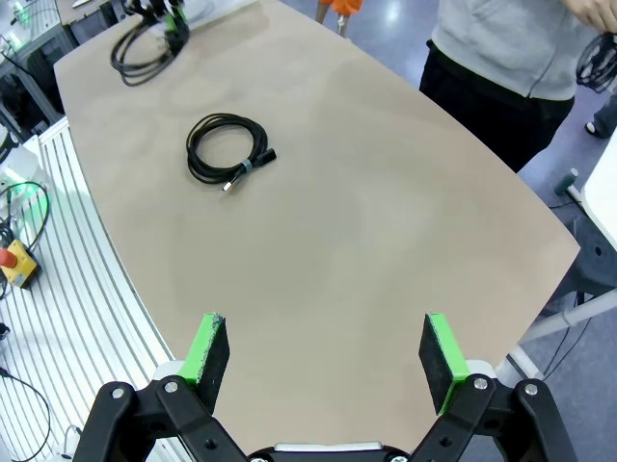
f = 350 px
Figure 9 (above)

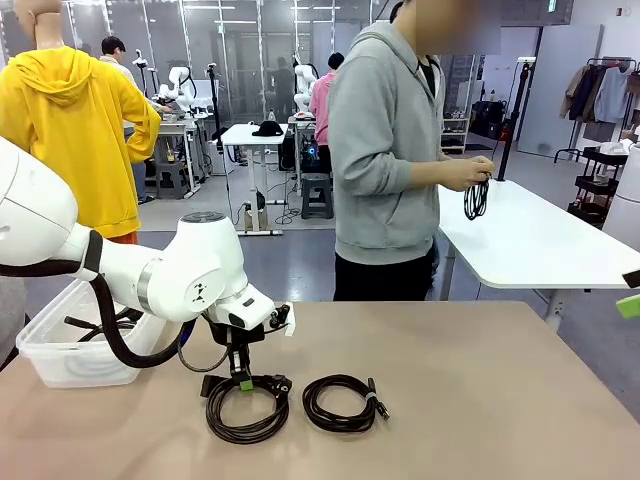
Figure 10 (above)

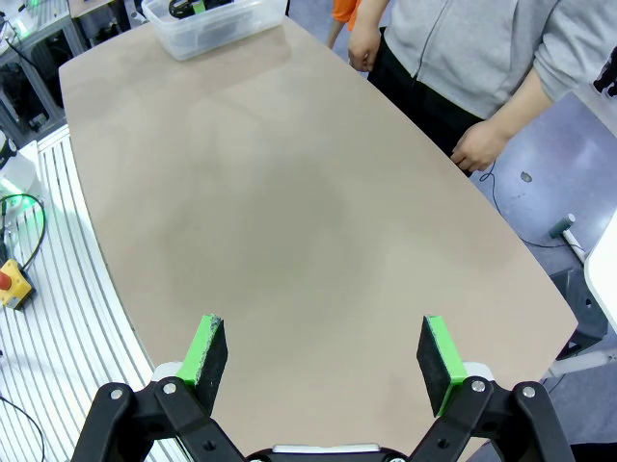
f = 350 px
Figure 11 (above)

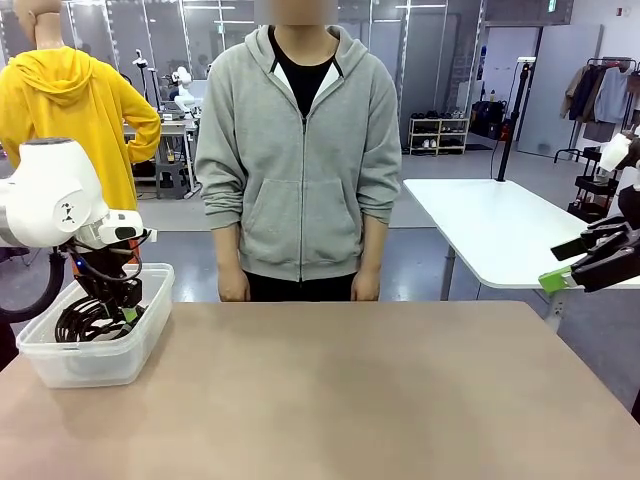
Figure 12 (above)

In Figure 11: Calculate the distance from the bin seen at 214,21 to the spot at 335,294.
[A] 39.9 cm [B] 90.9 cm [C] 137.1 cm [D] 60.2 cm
D
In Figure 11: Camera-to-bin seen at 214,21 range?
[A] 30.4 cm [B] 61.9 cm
B
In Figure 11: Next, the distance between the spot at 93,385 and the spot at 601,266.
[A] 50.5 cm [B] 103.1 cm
B
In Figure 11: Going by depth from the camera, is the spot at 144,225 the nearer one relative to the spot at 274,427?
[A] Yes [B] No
B
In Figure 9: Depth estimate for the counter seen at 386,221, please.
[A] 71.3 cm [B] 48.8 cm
B
